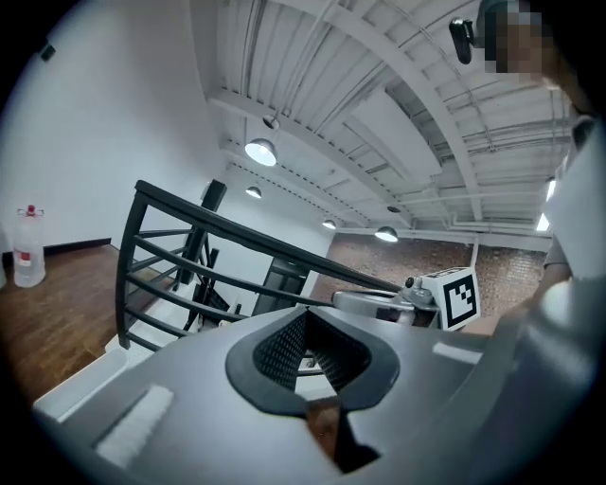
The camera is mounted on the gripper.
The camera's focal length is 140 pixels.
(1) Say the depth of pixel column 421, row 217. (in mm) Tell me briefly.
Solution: The depth of pixel column 421, row 217 is 3427 mm.
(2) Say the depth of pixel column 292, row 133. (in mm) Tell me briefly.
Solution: The depth of pixel column 292, row 133 is 2168 mm.
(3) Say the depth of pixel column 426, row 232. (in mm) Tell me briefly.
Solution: The depth of pixel column 426, row 232 is 3161 mm.
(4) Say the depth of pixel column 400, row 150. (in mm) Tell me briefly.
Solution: The depth of pixel column 400, row 150 is 1550 mm.
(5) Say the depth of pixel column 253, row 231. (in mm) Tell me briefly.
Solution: The depth of pixel column 253, row 231 is 573 mm.
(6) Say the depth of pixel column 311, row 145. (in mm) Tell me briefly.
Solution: The depth of pixel column 311, row 145 is 2309 mm.
